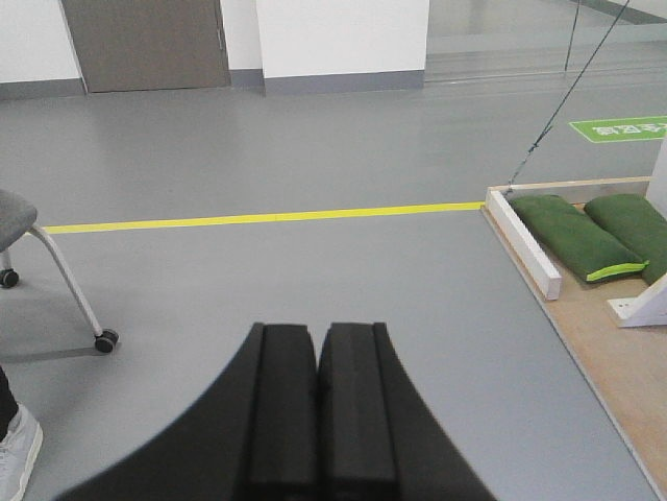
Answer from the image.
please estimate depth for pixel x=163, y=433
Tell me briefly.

0.09 m from the camera.

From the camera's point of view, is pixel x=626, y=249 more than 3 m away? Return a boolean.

false

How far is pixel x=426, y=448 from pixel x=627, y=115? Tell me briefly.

Just about 2.98 m.

